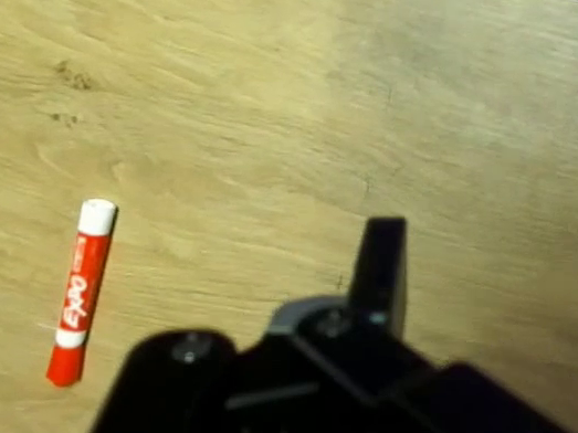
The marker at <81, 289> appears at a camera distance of 22 inches.
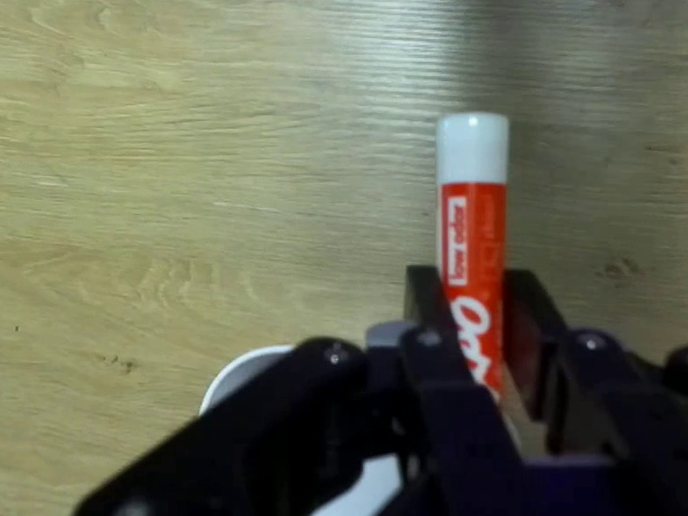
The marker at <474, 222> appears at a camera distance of 7 inches.
